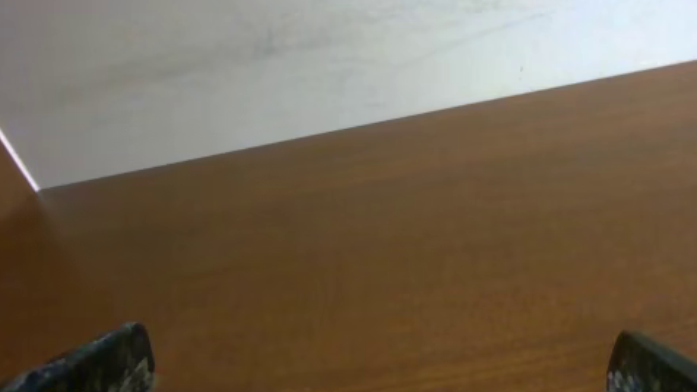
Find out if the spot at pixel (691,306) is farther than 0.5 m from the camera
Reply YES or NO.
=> NO.
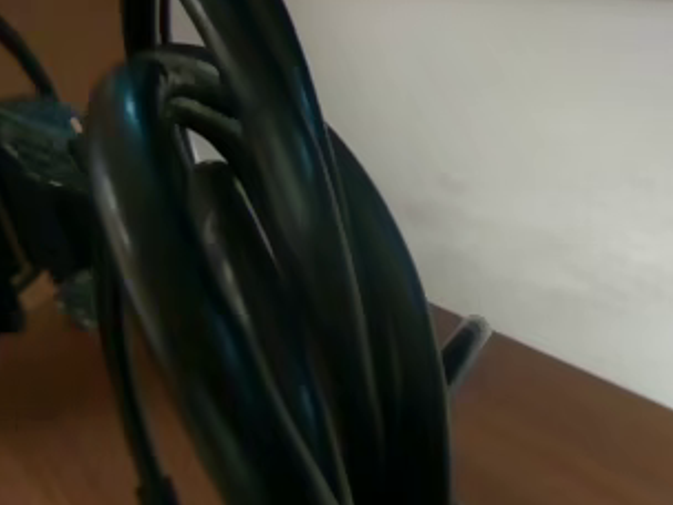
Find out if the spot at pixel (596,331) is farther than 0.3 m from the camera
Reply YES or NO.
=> YES.
